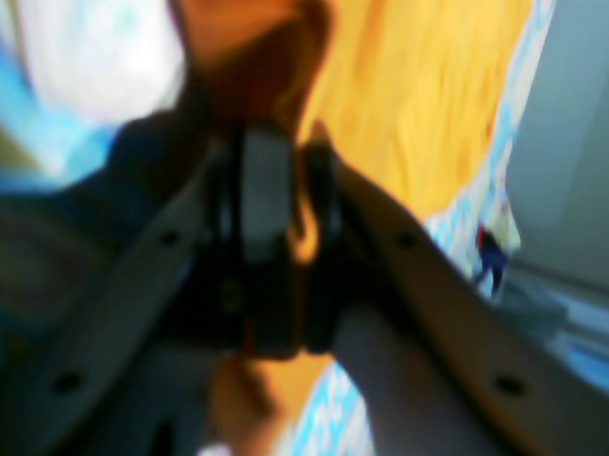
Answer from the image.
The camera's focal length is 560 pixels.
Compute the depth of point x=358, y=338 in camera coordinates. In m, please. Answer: Maybe 0.094 m.
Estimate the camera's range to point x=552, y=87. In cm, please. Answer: About 78.3 cm from the camera.
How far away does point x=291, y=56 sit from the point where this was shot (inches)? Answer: Roughly 4.4 in.
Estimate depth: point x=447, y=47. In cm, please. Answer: Somewhere near 30.1 cm.
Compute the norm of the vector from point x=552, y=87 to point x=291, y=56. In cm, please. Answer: Approximately 77.4 cm.
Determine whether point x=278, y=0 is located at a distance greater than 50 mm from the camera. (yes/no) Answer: Yes.
